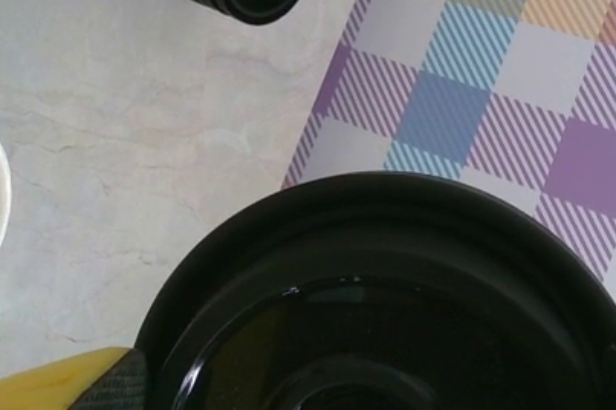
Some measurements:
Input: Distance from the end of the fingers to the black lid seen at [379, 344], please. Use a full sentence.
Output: Distance from the claw tips to the black lid seen at [379, 344] is estimated at 11 mm.
